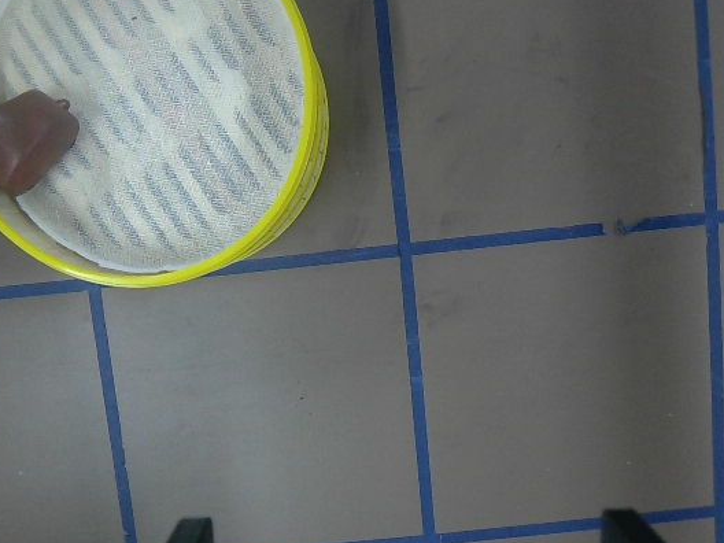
Depth estimate for the surface at (348, 444), please. Measure in inches. Answer in JSON. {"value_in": 20.0}
Depth estimate for the surface at (414, 472), please. Measure in inches. Answer in JSON. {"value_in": 20.1}
Depth estimate for the surface at (647, 318), please. Measure in inches. Answer in JSON. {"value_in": 19.7}
Depth estimate for the surface at (95, 316), please. Measure in inches. Answer in JSON. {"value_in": 19.6}
Depth estimate for the surface at (720, 62), please. Measure in inches. Answer in JSON. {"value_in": 18.9}
Depth estimate for the surface at (635, 384), please. Measure in inches. Answer in JSON. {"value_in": 19.9}
Estimate how far from the lens the surface at (269, 486) is. Measure in inches. Answer in JSON. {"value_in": 20.1}
Now find how far the surface at (635, 384) is from the surface at (95, 316). Measure in inches. Answer in JSON. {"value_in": 17.0}
